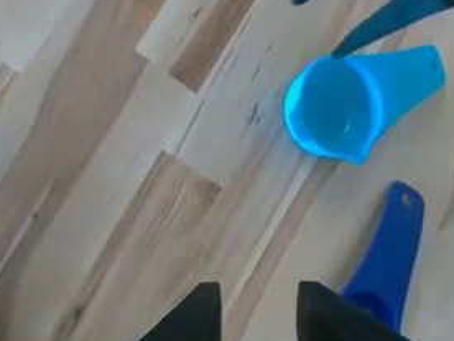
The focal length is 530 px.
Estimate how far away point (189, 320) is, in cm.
8.5
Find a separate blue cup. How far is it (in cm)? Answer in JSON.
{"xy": [352, 93], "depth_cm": 31.5}
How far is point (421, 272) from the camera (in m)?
0.372
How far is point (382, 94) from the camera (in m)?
0.317
